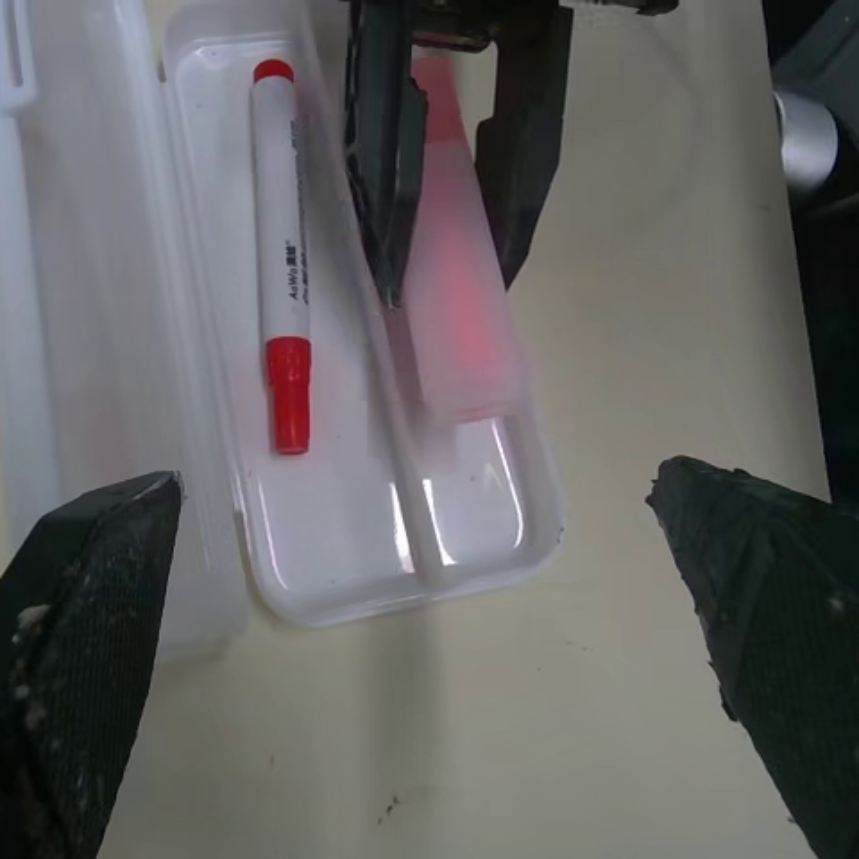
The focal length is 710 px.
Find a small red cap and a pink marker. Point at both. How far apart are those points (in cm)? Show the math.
Small red cap: at (289, 353), depth: about 19.5 cm
Pink marker: at (285, 303), depth: about 20.0 cm
Difference across the image: about 1.5 cm
Depth difference = 20.0 - 19.5 = 0.5 cm
Distance = sqrt(difference across the image^2 + depth difference^2) = sqrt(1.5^2 + 0.5^2) = 1.6 cm
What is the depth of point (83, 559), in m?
0.071
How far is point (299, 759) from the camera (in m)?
0.180
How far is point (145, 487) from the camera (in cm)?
9.2
